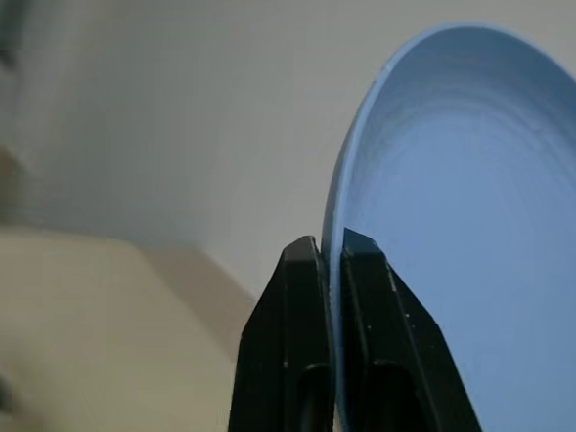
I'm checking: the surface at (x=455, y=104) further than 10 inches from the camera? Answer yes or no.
No.
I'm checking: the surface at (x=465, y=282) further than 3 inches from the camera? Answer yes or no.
Yes.
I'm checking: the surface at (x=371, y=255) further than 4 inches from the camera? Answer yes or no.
No.
